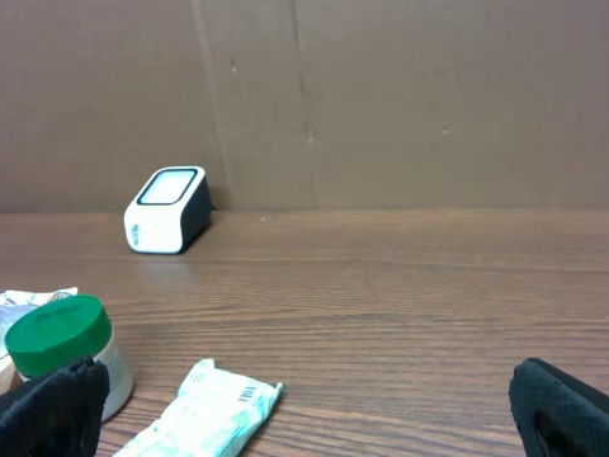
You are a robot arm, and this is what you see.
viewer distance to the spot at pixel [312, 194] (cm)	65.2
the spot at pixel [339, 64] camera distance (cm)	55.4
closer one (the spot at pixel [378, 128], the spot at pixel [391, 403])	spot at pixel [391, 403]
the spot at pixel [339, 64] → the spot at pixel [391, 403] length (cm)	43.2
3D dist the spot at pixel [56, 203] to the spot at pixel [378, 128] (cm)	64.1
